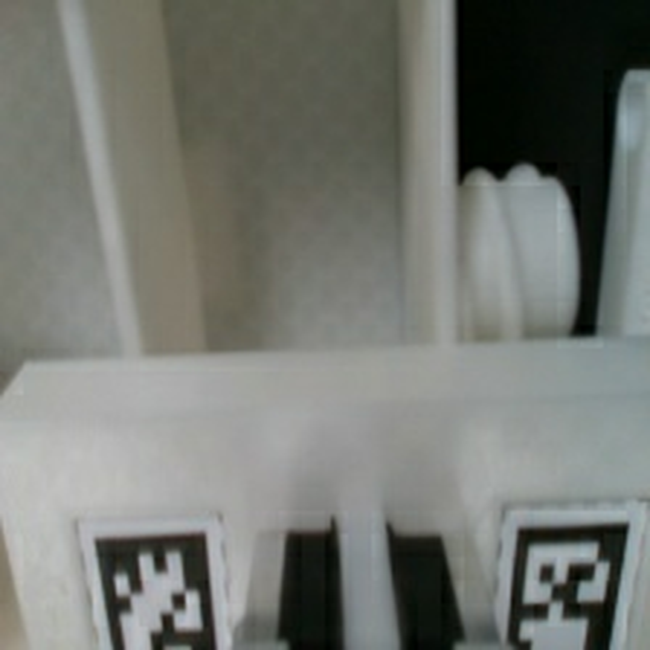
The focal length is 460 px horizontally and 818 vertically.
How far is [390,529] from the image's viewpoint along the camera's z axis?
0.068 metres

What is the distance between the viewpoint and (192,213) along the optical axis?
12.5cm

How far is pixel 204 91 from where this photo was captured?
0.119 metres

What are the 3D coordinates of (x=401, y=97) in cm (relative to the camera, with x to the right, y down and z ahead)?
(1.8, -3.2, 11.6)

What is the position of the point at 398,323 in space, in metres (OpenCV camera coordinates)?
(0.020, 0.001, 0.133)

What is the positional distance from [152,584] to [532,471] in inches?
2.28

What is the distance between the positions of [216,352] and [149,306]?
1.57 inches

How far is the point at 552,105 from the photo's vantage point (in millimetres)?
120

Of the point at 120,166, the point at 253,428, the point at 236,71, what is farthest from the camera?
the point at 236,71

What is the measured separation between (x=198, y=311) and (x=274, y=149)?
0.034 meters

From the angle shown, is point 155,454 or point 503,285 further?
point 503,285

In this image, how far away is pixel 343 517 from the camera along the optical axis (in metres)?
0.069

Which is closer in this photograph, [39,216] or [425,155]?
[425,155]

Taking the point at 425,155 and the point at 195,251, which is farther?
the point at 195,251

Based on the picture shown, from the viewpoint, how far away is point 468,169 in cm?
12.4

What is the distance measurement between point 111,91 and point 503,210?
76 millimetres

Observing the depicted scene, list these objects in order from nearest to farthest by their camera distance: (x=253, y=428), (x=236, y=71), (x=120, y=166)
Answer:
1. (x=253, y=428)
2. (x=120, y=166)
3. (x=236, y=71)

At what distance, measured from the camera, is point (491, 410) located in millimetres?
65

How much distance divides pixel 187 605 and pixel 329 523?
0.024 metres

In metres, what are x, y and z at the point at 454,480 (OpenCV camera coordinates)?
(0.018, 0.013, 0.067)

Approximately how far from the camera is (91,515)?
0.069 metres

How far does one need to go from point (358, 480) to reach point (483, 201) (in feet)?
0.148

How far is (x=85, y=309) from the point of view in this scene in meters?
0.132
